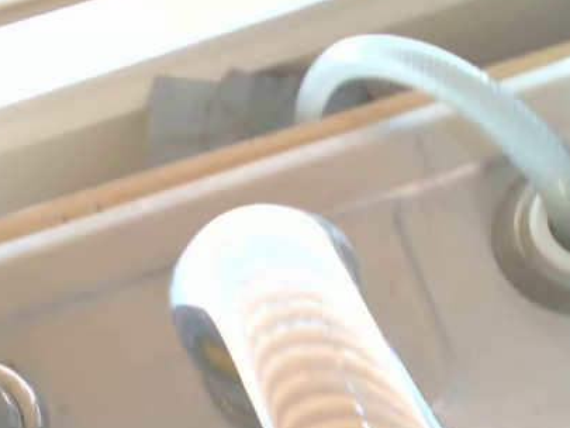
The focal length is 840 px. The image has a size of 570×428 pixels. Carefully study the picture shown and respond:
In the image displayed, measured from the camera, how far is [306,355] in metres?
0.155

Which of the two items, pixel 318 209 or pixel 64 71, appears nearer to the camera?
pixel 318 209

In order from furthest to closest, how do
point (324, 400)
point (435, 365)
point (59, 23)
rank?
point (59, 23)
point (435, 365)
point (324, 400)

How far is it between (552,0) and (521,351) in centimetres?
24.9

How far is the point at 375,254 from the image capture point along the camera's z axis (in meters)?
0.276

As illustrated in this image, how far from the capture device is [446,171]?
0.284 m

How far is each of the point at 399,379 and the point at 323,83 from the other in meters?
0.208

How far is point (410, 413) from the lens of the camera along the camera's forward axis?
5.76 inches

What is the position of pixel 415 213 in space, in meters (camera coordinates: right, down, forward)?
(0.043, 0.000, 0.280)

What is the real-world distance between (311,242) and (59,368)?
0.127 m

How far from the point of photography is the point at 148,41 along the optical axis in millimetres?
409

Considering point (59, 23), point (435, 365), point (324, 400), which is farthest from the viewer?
point (59, 23)

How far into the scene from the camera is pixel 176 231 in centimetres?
28.1

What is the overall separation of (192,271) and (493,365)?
0.118 m

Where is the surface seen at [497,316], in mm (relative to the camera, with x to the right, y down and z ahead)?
(67, 32, 268)

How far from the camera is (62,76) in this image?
16.15 inches

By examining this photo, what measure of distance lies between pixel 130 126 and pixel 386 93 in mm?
168

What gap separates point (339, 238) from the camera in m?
0.190

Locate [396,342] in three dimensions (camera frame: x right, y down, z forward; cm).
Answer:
(3.5, 4.1, 26.6)

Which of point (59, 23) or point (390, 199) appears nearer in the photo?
point (390, 199)

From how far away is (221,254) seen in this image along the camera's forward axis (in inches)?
7.24

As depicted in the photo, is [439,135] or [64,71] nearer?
[439,135]

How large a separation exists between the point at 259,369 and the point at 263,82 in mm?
294
